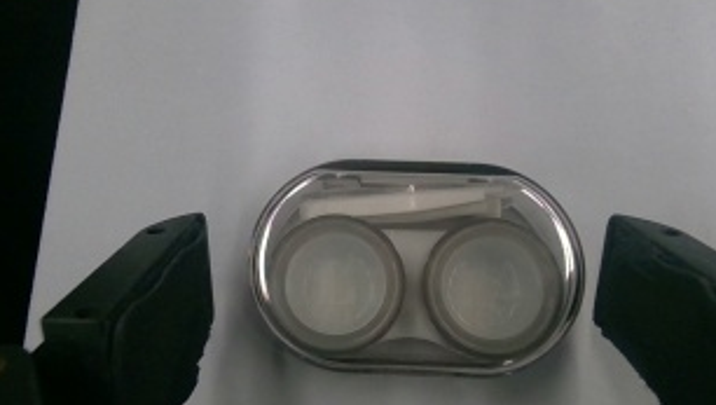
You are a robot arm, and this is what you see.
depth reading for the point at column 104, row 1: 0.129 m
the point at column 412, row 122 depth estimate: 0.120 m
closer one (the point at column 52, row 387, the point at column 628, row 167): the point at column 52, row 387
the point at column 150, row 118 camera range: 0.122 m
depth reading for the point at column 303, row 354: 0.096 m
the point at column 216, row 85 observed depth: 0.123 m
